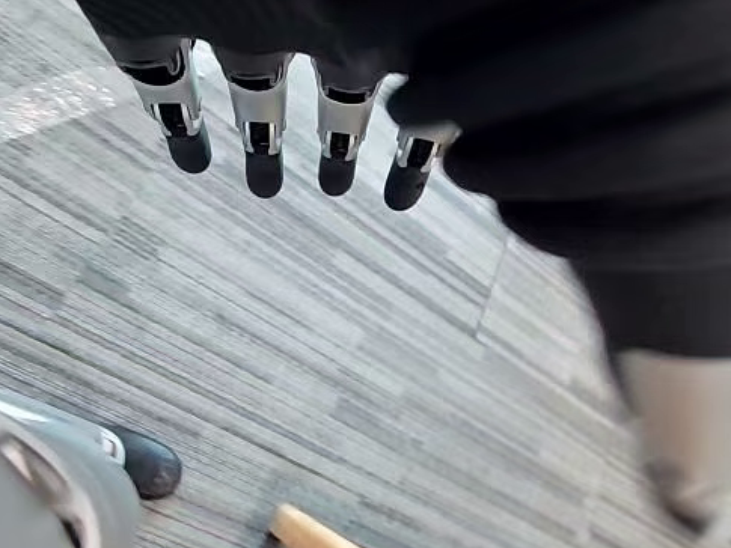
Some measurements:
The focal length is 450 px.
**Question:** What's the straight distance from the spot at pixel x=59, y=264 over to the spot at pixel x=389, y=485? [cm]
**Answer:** About 52.8 cm

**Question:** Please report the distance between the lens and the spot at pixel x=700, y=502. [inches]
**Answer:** About 5.2 in

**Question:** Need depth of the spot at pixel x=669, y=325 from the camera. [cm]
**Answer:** About 9.6 cm

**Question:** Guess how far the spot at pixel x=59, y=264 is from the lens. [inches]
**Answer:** About 20.9 in

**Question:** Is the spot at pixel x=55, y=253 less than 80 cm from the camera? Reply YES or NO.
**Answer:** YES

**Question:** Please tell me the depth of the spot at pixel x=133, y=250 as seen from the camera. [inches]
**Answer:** About 22.5 in

